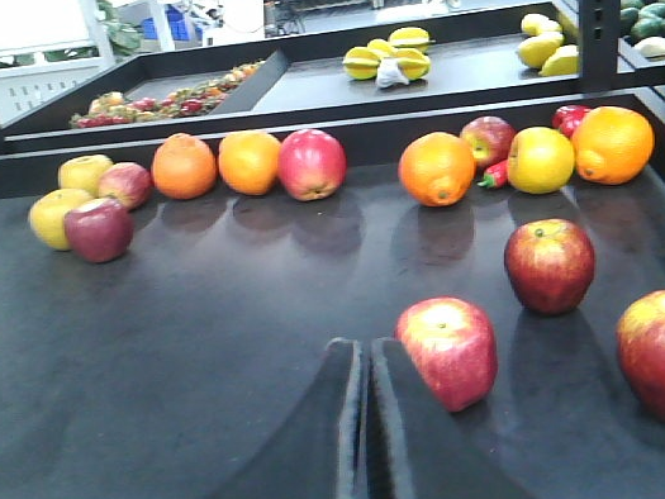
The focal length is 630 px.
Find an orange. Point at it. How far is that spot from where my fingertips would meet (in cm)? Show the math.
Where the fingertips would meet: pixel (363, 387), depth ~ 12.0 cm
Orange: pixel (613, 141), depth ~ 74.0 cm
Forward = object depth - fingertip depth = 74.0 - 12.0 = 62.0 cm
Right of the fingertips ~ 29.5 cm
Down from the fingertips ~ -13.6 cm
Straight-line distance = sqrt(forward**2 + right**2 + down**2) = sqrt(62.0**2 + 29.5**2 + (-13.6)**2) = 70.0 cm
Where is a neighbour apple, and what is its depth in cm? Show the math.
Position in the image: (549, 258)
Edge pixels: (549, 219), (549, 314)
Size in pixels = 314 - 219 = 95 px
True size ~ 8.3 cm
Distance from the camera = focal length * true size / size in pixels = 630 * 8.3 / 95 = 55.0 cm
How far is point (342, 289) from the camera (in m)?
0.664
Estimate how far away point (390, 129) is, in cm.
94.9
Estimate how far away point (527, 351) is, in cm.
52.2
